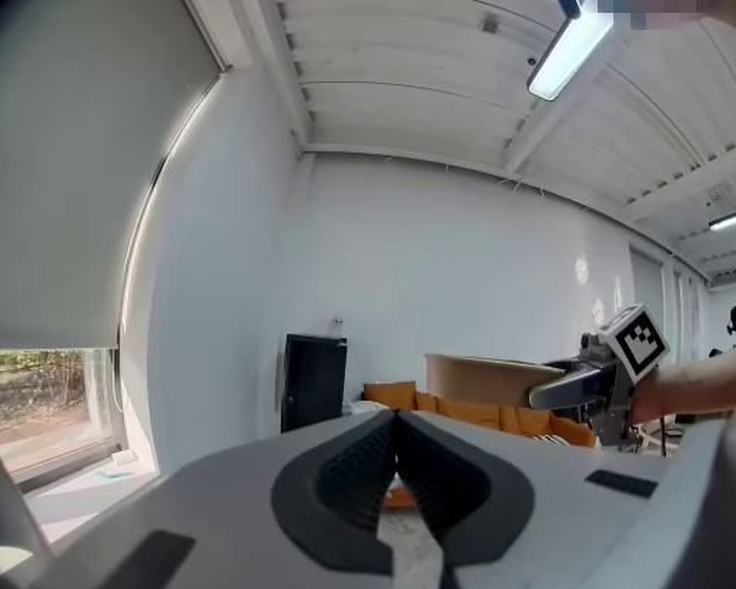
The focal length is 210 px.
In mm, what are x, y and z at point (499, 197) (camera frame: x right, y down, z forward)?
(1283, -986, 1811)

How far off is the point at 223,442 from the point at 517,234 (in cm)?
290.9

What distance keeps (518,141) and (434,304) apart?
161.6 cm

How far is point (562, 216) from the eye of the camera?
175.9cm

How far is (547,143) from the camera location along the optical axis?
1344mm

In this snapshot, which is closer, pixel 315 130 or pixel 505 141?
pixel 505 141

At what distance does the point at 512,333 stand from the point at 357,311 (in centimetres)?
137.3

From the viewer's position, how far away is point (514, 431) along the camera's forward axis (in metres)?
1.23

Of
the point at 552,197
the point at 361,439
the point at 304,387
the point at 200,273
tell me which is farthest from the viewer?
the point at 552,197

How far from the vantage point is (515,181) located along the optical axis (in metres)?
1.79

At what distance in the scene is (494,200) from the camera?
180.8cm

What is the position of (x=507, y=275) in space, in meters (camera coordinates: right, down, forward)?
(1.242, -0.180, 1.700)

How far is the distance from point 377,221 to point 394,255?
34.4 cm

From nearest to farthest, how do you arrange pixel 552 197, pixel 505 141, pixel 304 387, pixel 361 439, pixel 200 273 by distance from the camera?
pixel 361 439 < pixel 200 273 < pixel 304 387 < pixel 505 141 < pixel 552 197

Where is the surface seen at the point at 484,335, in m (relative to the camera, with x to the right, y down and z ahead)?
(0.979, 0.347, 1.637)

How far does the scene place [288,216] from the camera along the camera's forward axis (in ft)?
5.96

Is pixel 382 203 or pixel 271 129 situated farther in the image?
pixel 382 203

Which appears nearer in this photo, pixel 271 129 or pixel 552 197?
pixel 271 129

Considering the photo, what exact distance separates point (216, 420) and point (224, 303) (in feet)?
2.37

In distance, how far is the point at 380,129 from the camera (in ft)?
5.59

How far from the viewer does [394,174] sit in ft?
6.18

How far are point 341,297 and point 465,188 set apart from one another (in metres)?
1.55

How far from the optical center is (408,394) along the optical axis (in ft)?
4.76
